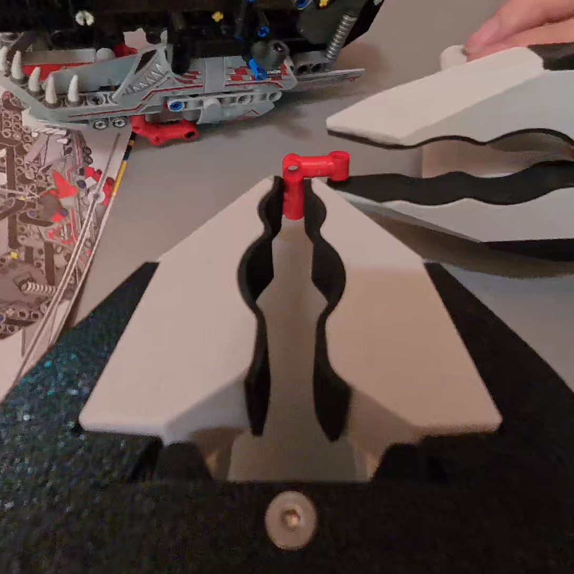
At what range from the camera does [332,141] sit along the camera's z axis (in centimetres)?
22.8

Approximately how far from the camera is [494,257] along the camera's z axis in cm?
22.7

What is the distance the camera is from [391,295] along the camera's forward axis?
89 millimetres

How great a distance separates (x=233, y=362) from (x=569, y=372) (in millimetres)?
207

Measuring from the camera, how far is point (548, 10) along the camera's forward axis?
14.7 centimetres

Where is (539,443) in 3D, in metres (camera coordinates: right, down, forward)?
(0.037, 0.022, 0.065)

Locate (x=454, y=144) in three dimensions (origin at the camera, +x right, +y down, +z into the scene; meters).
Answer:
(0.075, -0.065, 0.182)

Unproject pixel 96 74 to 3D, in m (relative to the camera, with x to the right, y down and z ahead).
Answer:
(-0.075, -0.084, 0.158)

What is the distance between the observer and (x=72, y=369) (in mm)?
75

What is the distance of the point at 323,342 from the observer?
0.081m

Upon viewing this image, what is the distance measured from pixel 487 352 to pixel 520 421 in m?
0.013

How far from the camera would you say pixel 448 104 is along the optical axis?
12.1 cm

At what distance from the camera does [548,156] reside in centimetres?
16.7

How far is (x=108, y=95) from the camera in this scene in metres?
0.167

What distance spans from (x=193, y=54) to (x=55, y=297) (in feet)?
0.372
